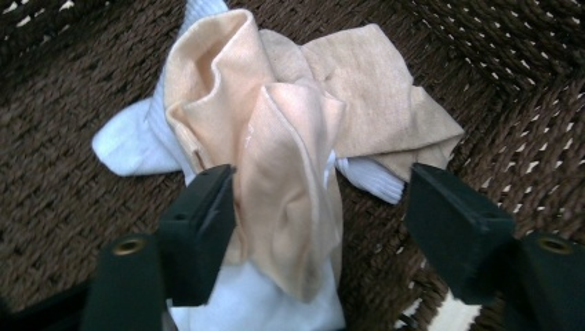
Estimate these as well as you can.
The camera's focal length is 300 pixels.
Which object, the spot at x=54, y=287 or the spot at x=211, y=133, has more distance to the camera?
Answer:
The spot at x=54, y=287 is the more distant one.
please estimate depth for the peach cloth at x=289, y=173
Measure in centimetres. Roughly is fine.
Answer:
Maybe 13 cm.
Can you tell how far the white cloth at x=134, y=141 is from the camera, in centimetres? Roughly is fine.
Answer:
17 cm or so.
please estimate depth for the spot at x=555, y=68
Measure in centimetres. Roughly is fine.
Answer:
It's 19 cm away.
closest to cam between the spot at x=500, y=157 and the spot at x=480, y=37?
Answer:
Should be the spot at x=500, y=157.
